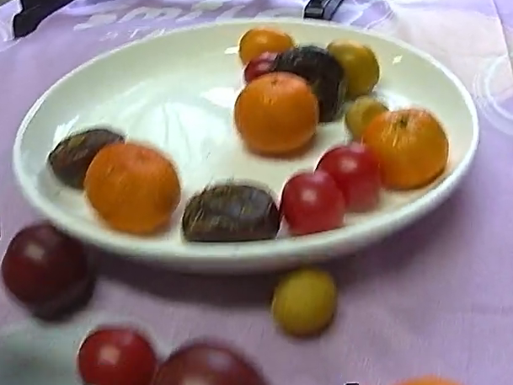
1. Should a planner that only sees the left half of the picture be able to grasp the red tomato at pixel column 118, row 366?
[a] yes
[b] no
[a] yes
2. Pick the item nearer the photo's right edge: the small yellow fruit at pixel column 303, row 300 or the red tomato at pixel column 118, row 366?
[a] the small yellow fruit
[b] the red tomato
[a] the small yellow fruit
